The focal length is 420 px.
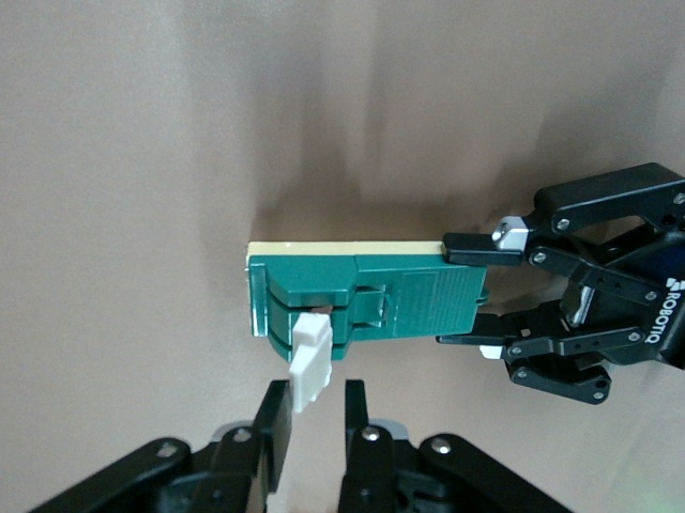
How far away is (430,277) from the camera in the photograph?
0.657 ft

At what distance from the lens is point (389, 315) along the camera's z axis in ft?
0.665

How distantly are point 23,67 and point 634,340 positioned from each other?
11.61 inches

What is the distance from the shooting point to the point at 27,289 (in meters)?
0.205

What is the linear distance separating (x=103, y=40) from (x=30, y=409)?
212mm

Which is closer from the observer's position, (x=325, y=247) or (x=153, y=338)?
(x=325, y=247)

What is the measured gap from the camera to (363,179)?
0.200m

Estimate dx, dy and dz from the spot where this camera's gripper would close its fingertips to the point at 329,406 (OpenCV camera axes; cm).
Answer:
(0.0, 3.7, 10.6)

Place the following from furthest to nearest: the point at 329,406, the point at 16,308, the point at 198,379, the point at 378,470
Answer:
the point at 329,406 > the point at 198,379 > the point at 16,308 > the point at 378,470

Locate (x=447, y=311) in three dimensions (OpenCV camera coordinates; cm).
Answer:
(5.3, 2.7, 21.2)

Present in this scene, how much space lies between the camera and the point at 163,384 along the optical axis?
243 mm

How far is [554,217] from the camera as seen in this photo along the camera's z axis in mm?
180

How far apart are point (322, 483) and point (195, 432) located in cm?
10.6

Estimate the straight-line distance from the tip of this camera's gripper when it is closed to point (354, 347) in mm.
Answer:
88

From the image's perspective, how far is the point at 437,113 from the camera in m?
0.189

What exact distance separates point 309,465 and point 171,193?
0.213 m

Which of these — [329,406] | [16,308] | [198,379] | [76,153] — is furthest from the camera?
[329,406]

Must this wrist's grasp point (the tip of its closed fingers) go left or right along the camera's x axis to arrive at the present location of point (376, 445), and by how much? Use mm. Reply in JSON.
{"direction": "right", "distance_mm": 19}

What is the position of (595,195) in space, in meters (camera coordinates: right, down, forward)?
(0.109, -0.028, 0.179)

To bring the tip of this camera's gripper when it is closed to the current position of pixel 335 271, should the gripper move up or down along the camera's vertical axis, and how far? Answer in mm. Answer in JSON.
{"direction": "up", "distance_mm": 54}

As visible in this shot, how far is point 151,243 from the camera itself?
0.662 ft

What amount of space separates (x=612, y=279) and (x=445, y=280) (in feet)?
0.244

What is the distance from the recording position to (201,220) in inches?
7.85

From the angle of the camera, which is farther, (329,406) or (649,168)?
(329,406)

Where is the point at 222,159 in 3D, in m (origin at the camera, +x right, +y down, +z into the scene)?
(-0.056, -0.045, 0.187)

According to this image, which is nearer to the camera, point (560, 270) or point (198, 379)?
point (560, 270)
